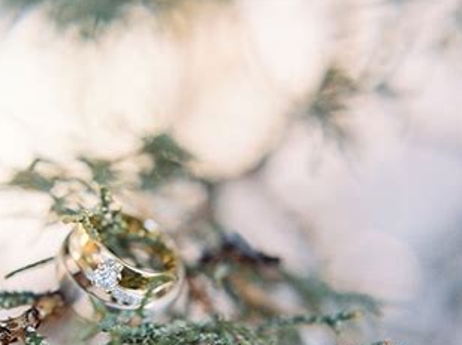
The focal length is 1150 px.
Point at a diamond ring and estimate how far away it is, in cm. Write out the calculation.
Position in the image: (118, 266)
Endpoints: (57, 263), (183, 269)
Size in pixels = √((183 − 57)² + (269 − 263)²) = 126 px
Real size ≈ 2.1 cm
Distance = focal length × real size ÷ size in pixels = 1150 × 2.1 ÷ 126 = 19.2 cm
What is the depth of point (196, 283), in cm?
22.3
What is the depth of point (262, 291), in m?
0.234
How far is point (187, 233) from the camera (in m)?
0.235
